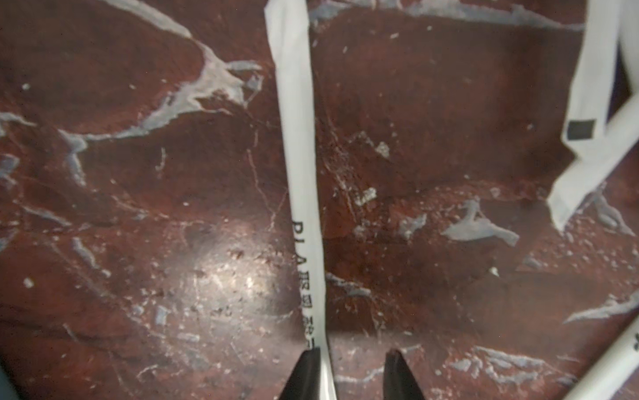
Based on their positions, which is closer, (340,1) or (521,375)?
(340,1)

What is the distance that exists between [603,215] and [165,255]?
0.151 meters

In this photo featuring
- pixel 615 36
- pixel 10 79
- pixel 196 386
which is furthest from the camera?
pixel 196 386

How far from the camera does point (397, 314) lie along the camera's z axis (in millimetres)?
107

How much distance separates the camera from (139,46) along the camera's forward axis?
0.093m

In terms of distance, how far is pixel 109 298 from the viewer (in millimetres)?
112

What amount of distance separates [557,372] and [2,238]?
0.203m

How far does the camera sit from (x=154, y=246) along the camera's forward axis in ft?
0.350

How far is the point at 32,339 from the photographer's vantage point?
11.8 centimetres

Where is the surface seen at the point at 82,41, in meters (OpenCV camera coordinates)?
(-0.068, -0.043, 0.093)

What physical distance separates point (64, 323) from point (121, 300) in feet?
0.074

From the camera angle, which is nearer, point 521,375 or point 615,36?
point 615,36

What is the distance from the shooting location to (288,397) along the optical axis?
74 millimetres

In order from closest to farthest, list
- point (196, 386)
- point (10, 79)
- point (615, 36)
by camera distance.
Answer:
point (615, 36), point (10, 79), point (196, 386)

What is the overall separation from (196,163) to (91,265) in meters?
0.050

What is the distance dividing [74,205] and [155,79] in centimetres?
4.8

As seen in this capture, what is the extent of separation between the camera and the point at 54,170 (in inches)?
4.05

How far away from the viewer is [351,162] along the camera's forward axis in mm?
96

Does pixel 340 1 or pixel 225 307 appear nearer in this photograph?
pixel 340 1

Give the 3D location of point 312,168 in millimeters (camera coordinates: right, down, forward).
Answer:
(-2, -9, 95)

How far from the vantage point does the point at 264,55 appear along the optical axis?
90mm

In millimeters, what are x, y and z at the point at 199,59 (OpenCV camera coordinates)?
(-35, -39, 92)

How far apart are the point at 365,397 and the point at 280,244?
2.62 inches
